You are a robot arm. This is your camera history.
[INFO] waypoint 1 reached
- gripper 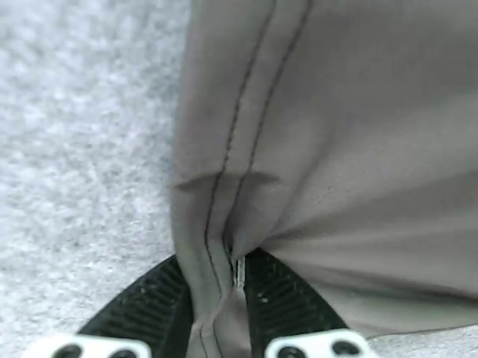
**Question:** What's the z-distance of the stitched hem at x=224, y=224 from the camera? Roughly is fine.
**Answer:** In camera coordinates, the stitched hem at x=224, y=224 has a depth of 10 cm.

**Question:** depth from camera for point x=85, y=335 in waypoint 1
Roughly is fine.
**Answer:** Seen from the camera, point x=85, y=335 in waypoint 1 lies at a depth of 8 cm.

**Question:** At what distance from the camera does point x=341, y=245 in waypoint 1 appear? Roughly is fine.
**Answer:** From the lens, point x=341, y=245 in waypoint 1 is about 12 cm away.

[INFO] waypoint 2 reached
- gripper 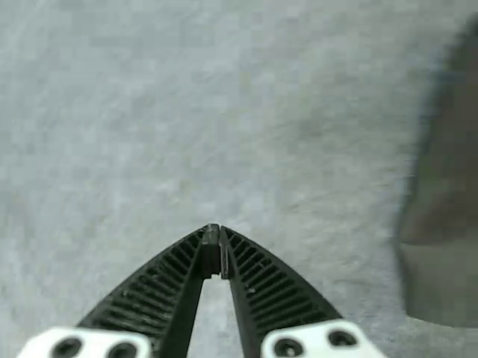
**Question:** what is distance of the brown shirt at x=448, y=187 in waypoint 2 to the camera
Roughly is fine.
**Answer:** The brown shirt at x=448, y=187 in waypoint 2 sits 18 cm from the camera.

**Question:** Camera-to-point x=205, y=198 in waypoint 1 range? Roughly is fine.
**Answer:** The depth at point x=205, y=198 in waypoint 1 is 9 cm.

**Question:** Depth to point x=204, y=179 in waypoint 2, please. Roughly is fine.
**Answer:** The distance from the camera to point x=204, y=179 in waypoint 2 is 19 cm.

